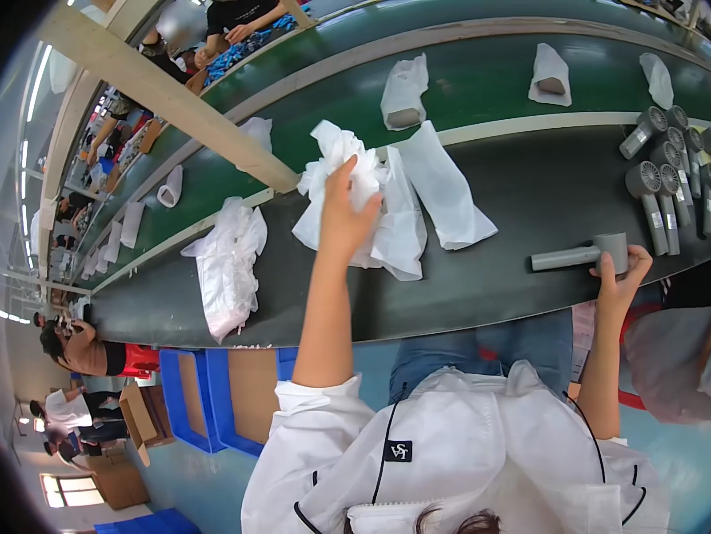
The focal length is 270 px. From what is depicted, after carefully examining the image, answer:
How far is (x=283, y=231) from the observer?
0.530 m

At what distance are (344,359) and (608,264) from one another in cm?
39.0

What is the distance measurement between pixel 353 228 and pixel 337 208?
0.036m

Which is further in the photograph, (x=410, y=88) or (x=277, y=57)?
(x=277, y=57)

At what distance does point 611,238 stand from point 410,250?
0.299 meters

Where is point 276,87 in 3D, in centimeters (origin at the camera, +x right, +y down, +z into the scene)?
(-24.2, -51.4, 64.6)

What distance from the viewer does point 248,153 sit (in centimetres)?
40.5

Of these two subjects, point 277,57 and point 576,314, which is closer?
point 576,314

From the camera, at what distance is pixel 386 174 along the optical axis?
0.413m

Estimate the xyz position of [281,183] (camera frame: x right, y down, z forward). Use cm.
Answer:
(-14.3, -15.8, 49.0)

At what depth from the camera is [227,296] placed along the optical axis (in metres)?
0.474

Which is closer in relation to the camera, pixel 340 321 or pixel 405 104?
pixel 340 321

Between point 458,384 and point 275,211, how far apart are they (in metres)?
0.472

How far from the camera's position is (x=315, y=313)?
36.6 cm

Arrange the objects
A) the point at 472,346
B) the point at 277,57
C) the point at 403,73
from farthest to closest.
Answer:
the point at 277,57
the point at 472,346
the point at 403,73

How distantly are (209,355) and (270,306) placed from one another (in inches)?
32.98

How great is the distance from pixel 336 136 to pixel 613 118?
0.531 m

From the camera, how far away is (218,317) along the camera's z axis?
1.728 ft

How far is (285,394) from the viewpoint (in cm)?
33.6

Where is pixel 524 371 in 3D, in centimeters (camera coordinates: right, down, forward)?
(28.3, 18.0, 37.5)

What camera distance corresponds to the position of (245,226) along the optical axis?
1.812 ft

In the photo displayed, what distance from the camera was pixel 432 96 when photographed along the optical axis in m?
0.446

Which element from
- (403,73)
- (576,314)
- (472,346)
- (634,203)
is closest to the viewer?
(634,203)
